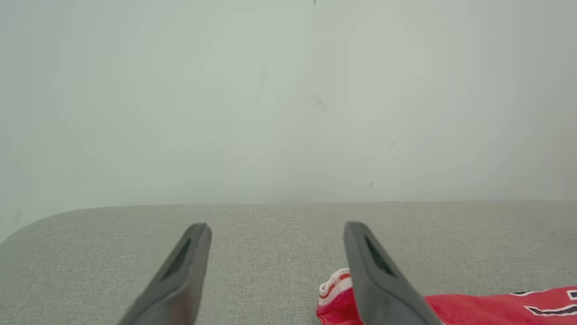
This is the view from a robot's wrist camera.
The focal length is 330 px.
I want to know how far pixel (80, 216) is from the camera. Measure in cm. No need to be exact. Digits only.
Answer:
41
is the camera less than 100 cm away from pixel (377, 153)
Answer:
yes
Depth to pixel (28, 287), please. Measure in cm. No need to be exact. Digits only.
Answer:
28
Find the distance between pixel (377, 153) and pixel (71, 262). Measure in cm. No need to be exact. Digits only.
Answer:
57
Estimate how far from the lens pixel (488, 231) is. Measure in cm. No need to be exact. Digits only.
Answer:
38
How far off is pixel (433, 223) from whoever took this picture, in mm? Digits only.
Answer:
392
